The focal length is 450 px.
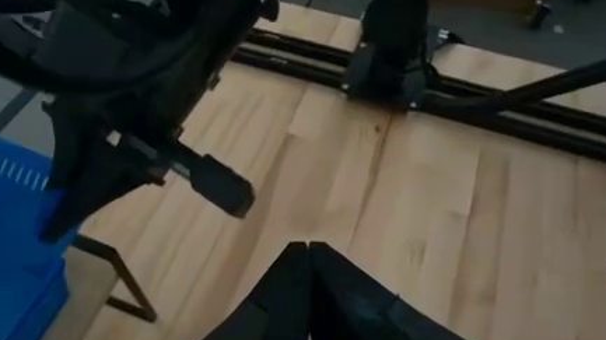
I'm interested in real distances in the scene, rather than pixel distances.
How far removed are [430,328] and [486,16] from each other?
2.468 metres

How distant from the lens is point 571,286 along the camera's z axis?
1.882 feet

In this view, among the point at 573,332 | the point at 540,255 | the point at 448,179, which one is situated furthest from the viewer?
the point at 448,179

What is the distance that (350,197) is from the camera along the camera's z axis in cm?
62.9

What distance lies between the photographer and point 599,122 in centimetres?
71.1

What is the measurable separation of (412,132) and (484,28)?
1.751m

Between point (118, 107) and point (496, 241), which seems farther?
point (496, 241)

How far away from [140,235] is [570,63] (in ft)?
6.968

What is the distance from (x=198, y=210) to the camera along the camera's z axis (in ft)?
1.964

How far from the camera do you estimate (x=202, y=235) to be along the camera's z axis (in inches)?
22.74

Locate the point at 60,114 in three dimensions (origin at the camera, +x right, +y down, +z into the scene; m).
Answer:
(-0.136, -0.031, 0.245)

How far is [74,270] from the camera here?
1.260ft

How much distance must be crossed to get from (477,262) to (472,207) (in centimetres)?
8.2

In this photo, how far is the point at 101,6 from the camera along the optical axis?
0.215 meters

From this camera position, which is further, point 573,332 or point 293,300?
point 573,332

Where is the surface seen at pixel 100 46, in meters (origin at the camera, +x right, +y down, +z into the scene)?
(-0.096, -0.058, 0.209)

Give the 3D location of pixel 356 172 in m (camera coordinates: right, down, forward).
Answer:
(0.074, 0.005, 0.655)

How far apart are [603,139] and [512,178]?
167 millimetres

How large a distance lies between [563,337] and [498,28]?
1.977 meters

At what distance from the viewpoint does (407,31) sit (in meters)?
0.641

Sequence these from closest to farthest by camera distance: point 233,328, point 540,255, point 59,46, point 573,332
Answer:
point 233,328, point 59,46, point 573,332, point 540,255

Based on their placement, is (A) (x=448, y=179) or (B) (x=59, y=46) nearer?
(B) (x=59, y=46)

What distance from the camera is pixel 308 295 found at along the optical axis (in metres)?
0.078
